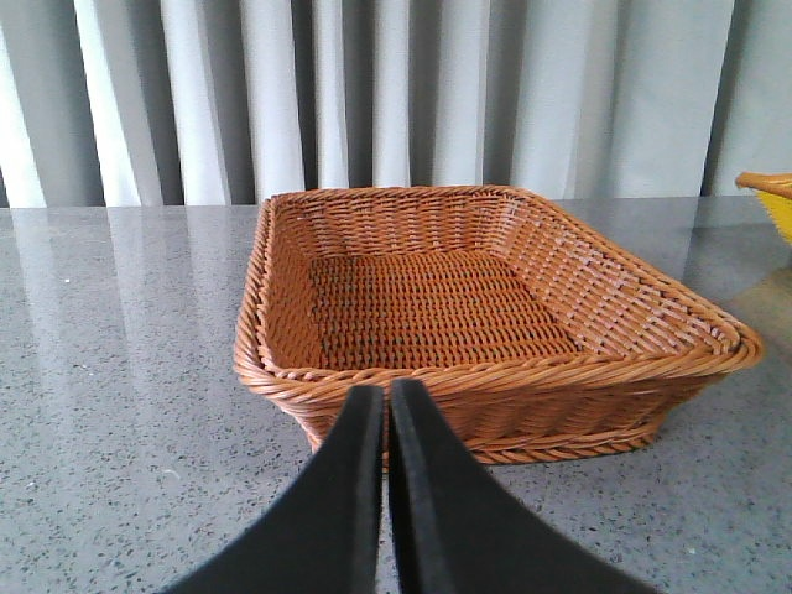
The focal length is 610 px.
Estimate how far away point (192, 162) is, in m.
0.731
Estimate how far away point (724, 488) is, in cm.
28.1
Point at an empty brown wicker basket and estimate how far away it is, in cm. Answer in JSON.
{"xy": [495, 371], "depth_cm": 24.5}
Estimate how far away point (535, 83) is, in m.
0.731
